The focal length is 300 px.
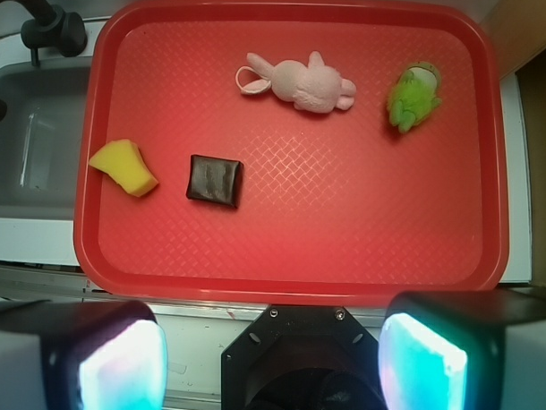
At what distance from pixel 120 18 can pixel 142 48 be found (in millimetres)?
43

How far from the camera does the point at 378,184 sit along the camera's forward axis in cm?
29.1

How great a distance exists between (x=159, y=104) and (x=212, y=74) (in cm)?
6.3

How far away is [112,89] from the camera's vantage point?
309 millimetres

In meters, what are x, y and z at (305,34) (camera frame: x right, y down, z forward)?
(0.035, -0.179, 0.308)

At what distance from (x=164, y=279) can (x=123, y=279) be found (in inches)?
1.62

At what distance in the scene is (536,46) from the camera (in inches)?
9.76

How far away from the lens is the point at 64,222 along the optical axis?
31.1 centimetres

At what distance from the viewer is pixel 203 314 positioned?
0.956 feet

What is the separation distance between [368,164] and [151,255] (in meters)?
0.23

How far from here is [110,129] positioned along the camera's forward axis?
0.31m

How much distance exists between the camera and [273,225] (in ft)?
0.95

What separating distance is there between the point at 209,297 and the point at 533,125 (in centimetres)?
37.7

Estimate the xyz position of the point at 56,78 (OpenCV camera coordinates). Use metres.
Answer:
(-0.257, -0.152, 0.327)

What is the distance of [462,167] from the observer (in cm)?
29.4

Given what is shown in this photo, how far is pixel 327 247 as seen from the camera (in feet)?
0.94

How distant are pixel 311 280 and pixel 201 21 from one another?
0.976 ft

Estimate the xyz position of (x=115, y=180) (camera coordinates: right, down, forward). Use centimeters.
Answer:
(-15.2, -2.4, 27.9)
